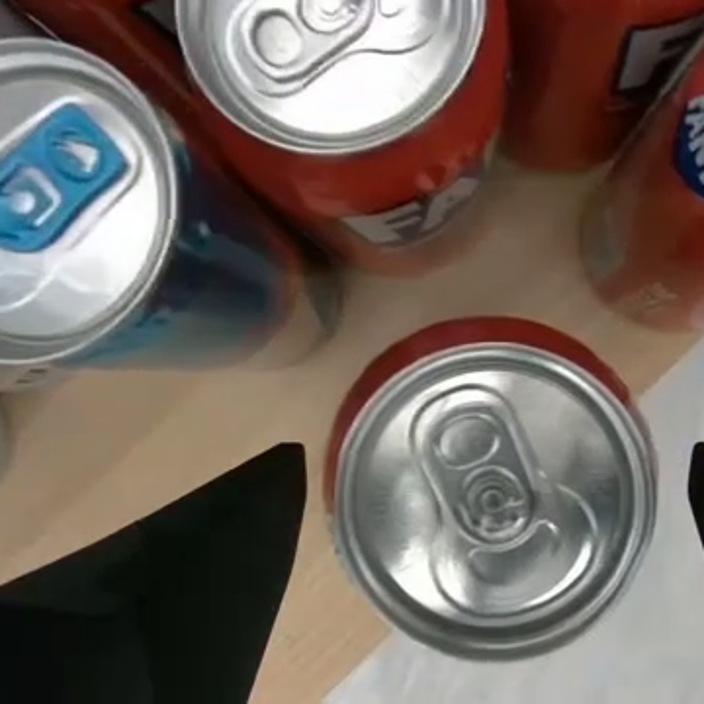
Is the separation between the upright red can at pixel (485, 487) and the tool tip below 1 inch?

yes

